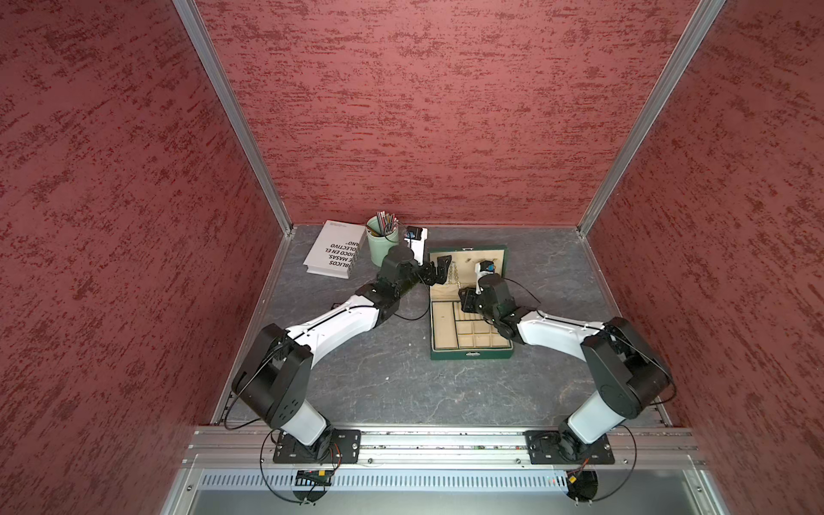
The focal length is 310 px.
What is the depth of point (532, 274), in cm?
110.2
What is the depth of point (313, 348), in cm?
47.2
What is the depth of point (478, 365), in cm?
88.9
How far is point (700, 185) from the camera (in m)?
0.757
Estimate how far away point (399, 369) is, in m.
0.880
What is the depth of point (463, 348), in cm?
86.2
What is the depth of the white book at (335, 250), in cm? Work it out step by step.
Opposite edges: (314, 242), (356, 257)
Actual span ≈ 16.4 cm
Span in pixels = √((356 - 314)² + (257 - 242)²) = 45 px
Distance from the camera = focal length × actual span / span in pixels = 310 × 16.4 / 45 = 113.0 cm
